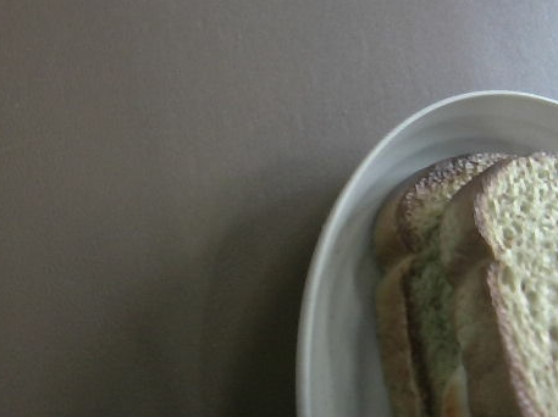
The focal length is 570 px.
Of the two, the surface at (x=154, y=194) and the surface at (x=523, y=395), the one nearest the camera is the surface at (x=523, y=395).
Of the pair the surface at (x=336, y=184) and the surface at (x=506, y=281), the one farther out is the surface at (x=336, y=184).
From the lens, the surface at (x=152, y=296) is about one hundred sixty-six millimetres away.
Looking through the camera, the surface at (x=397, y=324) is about one hundred sixty-nine millimetres away.
